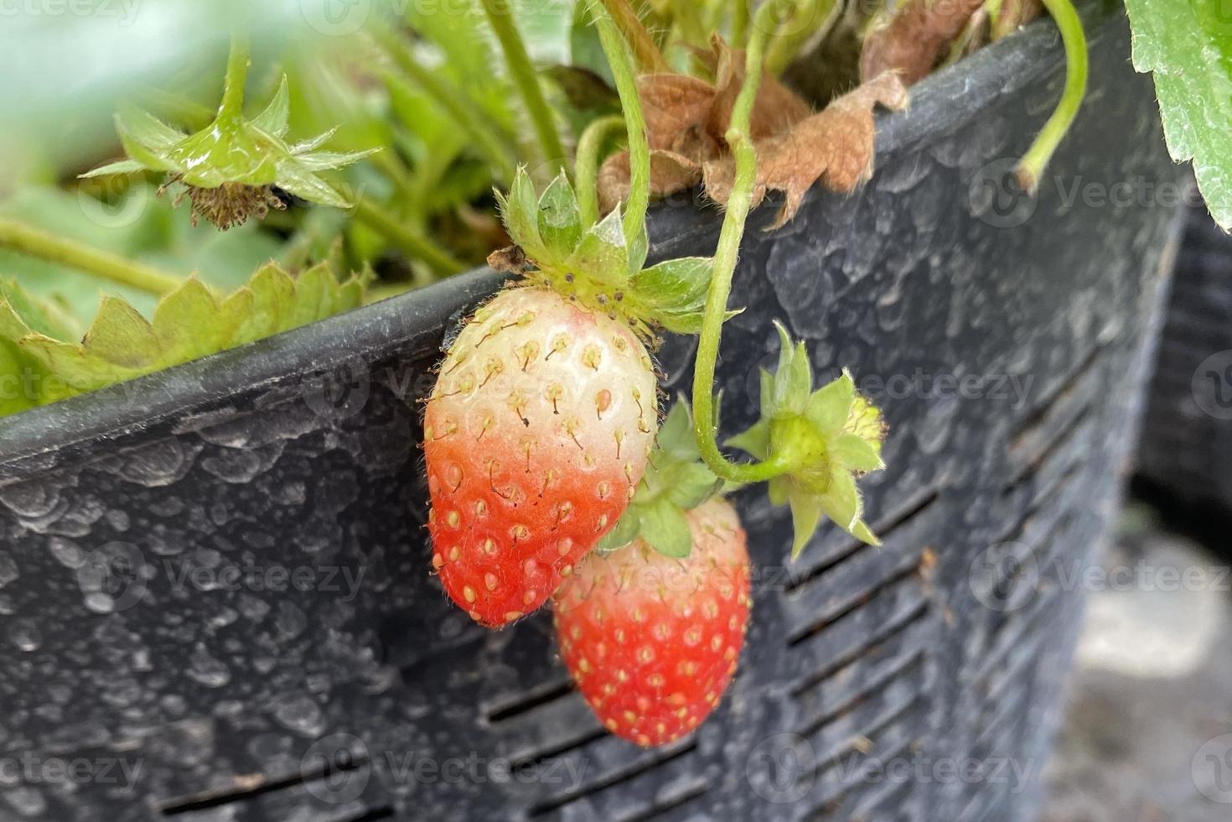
Q1. From this vantage point, how far off is the dried brown leaf at (815,148)?
A: 0.660 m B: 0.340 m C: 0.175 m D: 1.284 m
A1. C

Q2. Which object lies further away from the lens, point (1019,8) or the white and red strawberry at (546,404)?
A: the white and red strawberry at (546,404) B: point (1019,8)
A2. B

Q3. Work out how far the green leaf at (521,215) is from the camera's viewpoint.
A: 0.078 m B: 0.037 m C: 0.018 m D: 0.161 m
A3. D

Q4. Calculate the distance from the green leaf at (521,215) to the white and red strawberry at (546,404).
A: 0.019 m B: 0.033 m
A4. A

Q5. distance camera the green calyx at (232,159)
A: 0.420 m B: 0.663 m C: 0.267 m D: 0.169 m
A5. D

Q6. For this image, determine the depth of point (646,649).
A: 0.809 m B: 0.299 m C: 0.182 m D: 0.492 m
A6. C

